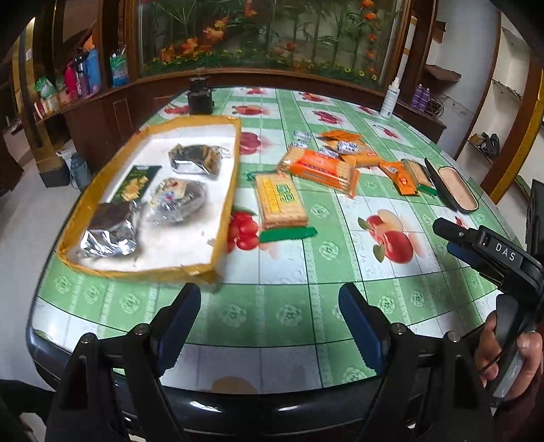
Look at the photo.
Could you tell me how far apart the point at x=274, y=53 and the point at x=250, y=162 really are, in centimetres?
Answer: 124.6cm
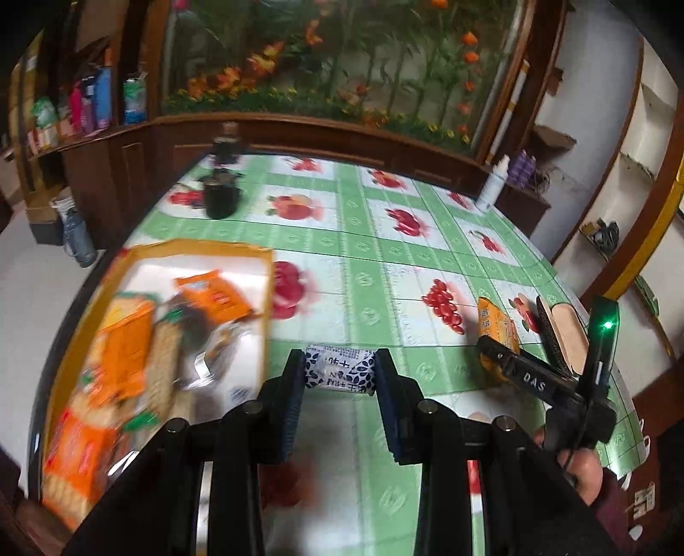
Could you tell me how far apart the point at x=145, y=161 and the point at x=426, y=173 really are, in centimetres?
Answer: 152.2cm
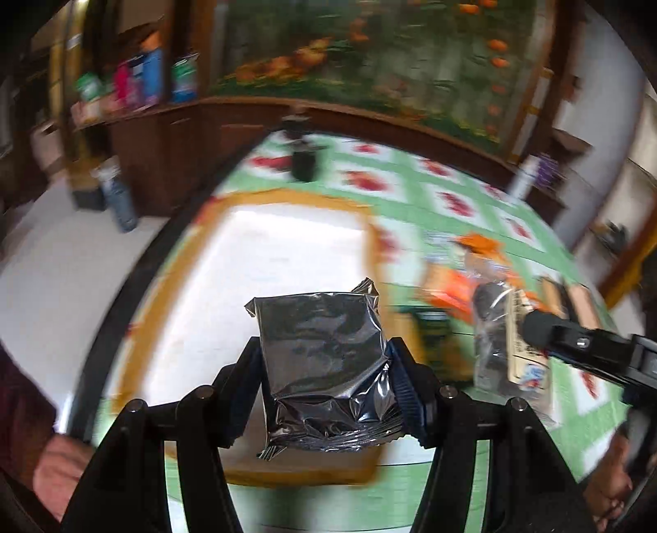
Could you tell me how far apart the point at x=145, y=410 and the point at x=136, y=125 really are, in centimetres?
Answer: 154.7cm
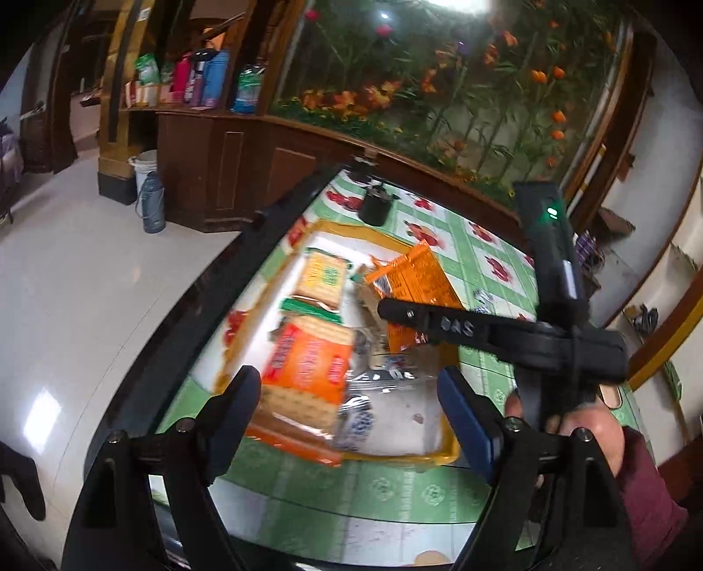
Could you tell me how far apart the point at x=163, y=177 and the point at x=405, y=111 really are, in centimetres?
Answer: 142.9cm
